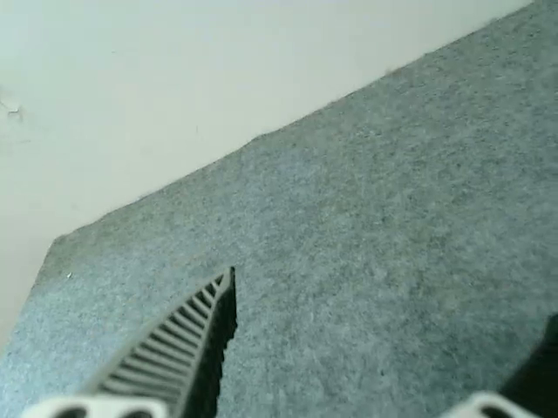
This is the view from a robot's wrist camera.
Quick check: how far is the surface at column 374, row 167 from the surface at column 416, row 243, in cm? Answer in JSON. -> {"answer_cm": 10.5}
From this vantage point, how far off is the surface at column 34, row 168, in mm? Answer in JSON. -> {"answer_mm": 545}
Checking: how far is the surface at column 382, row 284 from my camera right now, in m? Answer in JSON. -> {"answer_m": 0.296}
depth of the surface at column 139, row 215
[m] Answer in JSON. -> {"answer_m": 0.550}
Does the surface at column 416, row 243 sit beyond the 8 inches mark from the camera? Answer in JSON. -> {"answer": true}
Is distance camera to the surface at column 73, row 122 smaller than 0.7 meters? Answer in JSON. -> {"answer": true}
